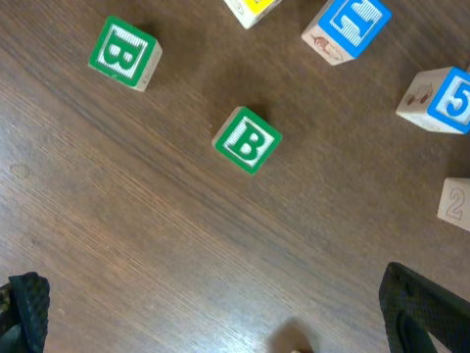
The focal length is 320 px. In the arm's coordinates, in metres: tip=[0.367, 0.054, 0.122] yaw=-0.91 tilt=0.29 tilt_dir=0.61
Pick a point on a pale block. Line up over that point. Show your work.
Pale block: pixel (446, 97)
Going straight down, the gripper lands at: (201, 193)
Gap right in the image ≈ 0.144 m
Gap up in the image ≈ 0.065 m
Image right, in the arm's axes = (cos(yaw), sin(yaw)) = (cos(-0.91), sin(-0.91)) = (0.614, -0.790)
Image up, in the arm's axes = (-sin(yaw), cos(yaw)) = (0.790, 0.614)
Move = gap right * image right + gap up * image up = 0.144 * (0.614, -0.790) + 0.065 * (0.790, 0.614) = (0.140, -0.074) m
Target = tip + move = (0.367, 0.054) + (0.140, -0.074) = (0.507, -0.020) m
Distance to move = sqrt(0.140^2 + (-0.074)^2) = 0.158 m
Lined up before moving (within 0.02 m)? 0.158 >= 0.02, so no
